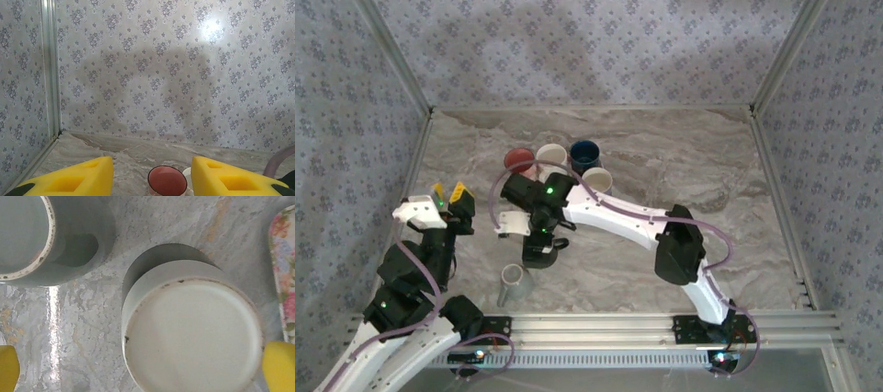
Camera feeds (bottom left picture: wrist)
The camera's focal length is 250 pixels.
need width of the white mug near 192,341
Around 6.5cm across.
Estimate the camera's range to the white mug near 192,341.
Its depth is about 11.6cm.
